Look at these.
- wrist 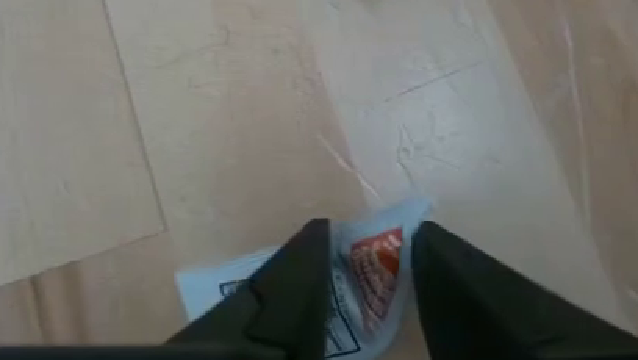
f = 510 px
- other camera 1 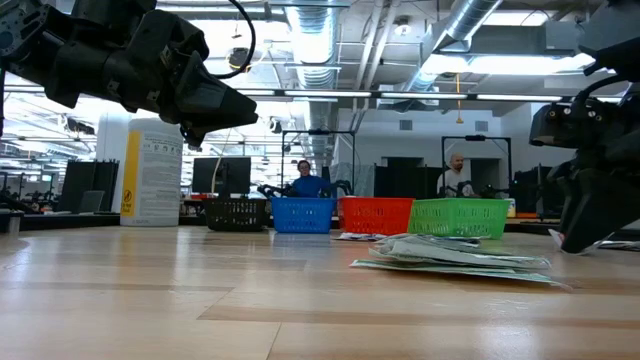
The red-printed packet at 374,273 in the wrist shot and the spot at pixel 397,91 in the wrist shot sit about 4.1 cm from each other.
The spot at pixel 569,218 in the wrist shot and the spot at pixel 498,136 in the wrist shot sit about 2.4 cm from each other.
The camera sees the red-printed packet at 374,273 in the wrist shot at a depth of 11.3 cm.
